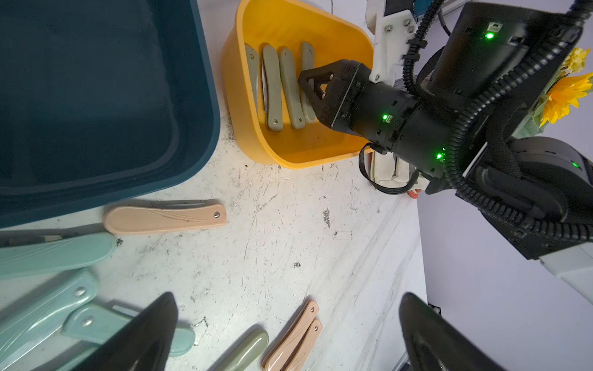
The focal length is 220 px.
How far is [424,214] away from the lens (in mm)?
621

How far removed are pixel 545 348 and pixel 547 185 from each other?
61.7 cm

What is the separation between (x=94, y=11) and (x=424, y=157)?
11.74 inches

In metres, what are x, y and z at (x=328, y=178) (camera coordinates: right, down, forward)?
(0.051, -0.011, 0.355)

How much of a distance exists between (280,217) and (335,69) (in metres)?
0.176

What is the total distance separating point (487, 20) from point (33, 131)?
0.310 metres

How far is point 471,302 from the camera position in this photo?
58.8 centimetres

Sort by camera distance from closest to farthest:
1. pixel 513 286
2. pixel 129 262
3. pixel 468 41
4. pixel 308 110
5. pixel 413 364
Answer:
1. pixel 413 364
2. pixel 468 41
3. pixel 129 262
4. pixel 308 110
5. pixel 513 286

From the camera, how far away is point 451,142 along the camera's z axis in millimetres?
174

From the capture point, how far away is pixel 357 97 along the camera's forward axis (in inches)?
9.28

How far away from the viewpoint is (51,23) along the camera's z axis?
0.154 m

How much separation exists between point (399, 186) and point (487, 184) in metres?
0.318

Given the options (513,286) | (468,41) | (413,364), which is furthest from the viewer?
(513,286)

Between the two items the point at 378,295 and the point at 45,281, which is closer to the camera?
the point at 45,281

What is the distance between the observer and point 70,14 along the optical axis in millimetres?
160

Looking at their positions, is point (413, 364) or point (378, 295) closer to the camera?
point (413, 364)

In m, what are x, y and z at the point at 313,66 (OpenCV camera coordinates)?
(0.023, -0.158, 0.312)

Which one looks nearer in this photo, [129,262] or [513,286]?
[129,262]

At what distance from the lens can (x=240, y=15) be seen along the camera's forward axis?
0.190 metres

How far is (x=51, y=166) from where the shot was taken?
5.99 inches

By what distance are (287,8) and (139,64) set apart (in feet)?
0.513

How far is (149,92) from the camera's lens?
192 mm

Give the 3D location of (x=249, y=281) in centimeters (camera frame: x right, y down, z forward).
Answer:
(-5.4, 10.3, 25.6)
